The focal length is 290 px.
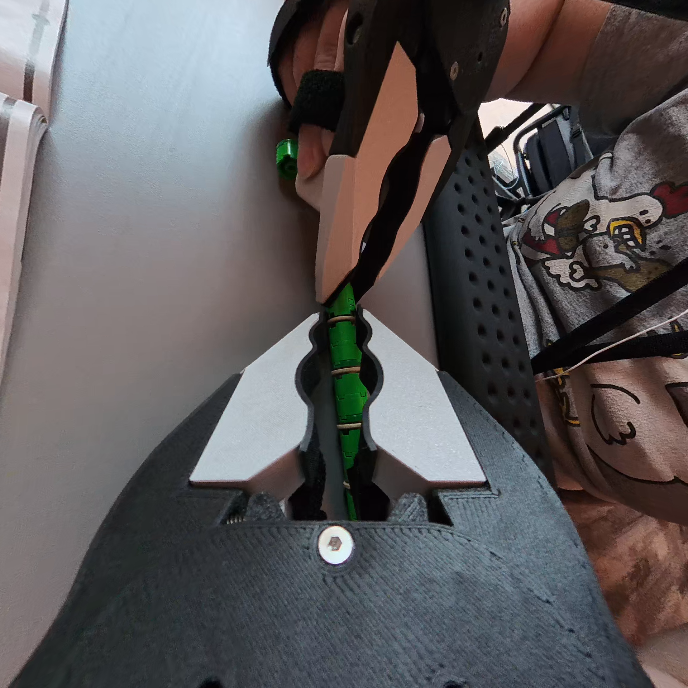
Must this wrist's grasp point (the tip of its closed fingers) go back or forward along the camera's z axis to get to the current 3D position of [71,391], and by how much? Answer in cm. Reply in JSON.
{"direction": "back", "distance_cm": 5.8}

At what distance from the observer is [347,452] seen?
0.452 feet

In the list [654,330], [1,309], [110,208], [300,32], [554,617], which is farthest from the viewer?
[654,330]

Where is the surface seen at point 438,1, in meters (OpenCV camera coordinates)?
(0.034, -0.122, 0.103)

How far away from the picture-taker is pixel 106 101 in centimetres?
12.4

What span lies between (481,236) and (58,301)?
0.893 feet

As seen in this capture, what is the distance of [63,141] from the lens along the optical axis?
0.112 meters

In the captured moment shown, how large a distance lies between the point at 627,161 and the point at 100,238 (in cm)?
38.4

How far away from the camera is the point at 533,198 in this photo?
1.590 meters

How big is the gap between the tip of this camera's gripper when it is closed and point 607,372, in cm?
23.8

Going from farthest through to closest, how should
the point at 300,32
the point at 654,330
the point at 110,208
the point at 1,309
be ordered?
the point at 654,330 → the point at 300,32 → the point at 110,208 → the point at 1,309

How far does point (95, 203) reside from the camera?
112 millimetres

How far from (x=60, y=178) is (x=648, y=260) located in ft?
1.214

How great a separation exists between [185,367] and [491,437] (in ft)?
0.361

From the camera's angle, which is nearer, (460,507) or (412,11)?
(460,507)

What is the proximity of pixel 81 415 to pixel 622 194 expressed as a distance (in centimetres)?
38.8

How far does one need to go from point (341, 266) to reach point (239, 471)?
9.8cm

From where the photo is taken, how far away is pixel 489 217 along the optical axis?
0.865ft

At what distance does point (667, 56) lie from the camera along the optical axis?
237 mm

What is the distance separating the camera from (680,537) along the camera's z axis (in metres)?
2.473

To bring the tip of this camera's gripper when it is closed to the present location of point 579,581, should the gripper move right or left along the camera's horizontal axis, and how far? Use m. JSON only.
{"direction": "right", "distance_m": 0.040}

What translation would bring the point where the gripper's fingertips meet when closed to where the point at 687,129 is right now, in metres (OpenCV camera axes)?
(0.261, -0.149, 0.066)

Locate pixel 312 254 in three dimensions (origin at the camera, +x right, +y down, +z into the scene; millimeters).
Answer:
(-18, -51, 166)

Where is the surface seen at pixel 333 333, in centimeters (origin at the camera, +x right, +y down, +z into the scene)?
(-0.6, -0.5, 14.5)

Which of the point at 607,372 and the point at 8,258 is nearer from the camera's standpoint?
the point at 8,258

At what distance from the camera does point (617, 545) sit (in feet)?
5.871

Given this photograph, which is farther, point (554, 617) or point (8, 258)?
point (8, 258)
